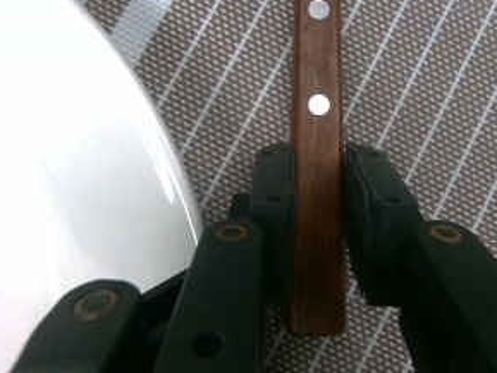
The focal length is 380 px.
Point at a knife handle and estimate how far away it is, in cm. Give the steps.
Position in the image: (315, 310)
Endpoints: (296, 158), (341, 158)
Apparent span = 341 - 296 = 45 px
Actual span ≈ 1.1 cm
Depth = focal length · actual span / apparent span = 380 · 1.1 / 45 = 9.3 cm
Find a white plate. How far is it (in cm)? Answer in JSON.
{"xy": [33, 232], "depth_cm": 9.6}
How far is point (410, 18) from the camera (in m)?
0.118
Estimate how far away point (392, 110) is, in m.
0.117
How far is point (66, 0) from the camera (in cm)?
7.5
